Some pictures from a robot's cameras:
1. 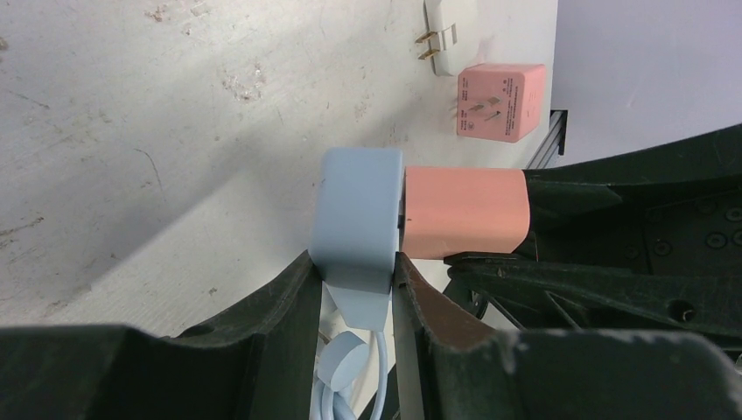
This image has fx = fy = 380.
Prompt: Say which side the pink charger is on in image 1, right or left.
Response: right

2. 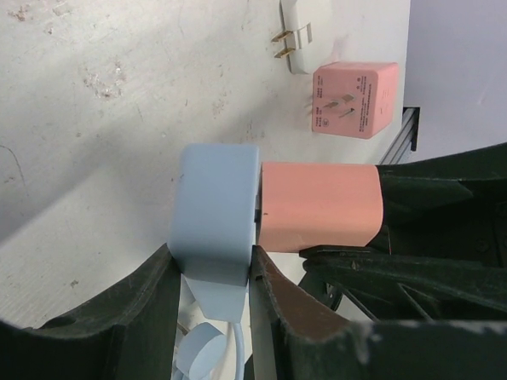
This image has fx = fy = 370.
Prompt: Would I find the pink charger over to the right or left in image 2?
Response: right

